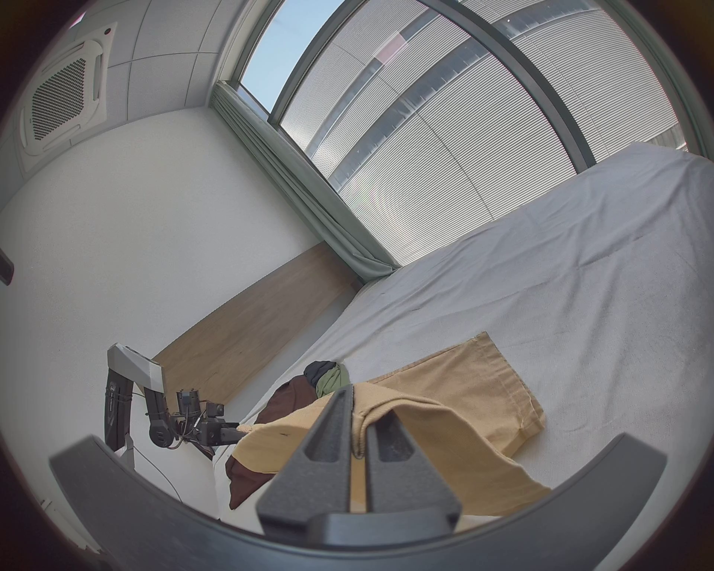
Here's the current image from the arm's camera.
- Is the spot at x=278, y=141 out past 200 centimetres from the camera? Answer yes or no.
- No.
- I'd like the distance from the camera to the spot at x=238, y=266.
- I'd say 104.5 centimetres.
- is the spot at x=216, y=206 further away than 51 centimetres from cam
Answer yes or no.
- Yes.
- The spot at x=240, y=407 is how far from the camera?
- It's roughly 75.1 centimetres from the lens.
- In this picture, how far from the camera is the spot at x=362, y=223?
- Depth: 127.3 centimetres.
- Which is further into the scene, the spot at x=420, y=266 or the spot at x=514, y=309?
- The spot at x=420, y=266 is the farther one.
- What's the as-the-crow-flies distance from the spot at x=420, y=266 to the spot at x=362, y=223?
- That's roughly 51.7 centimetres.
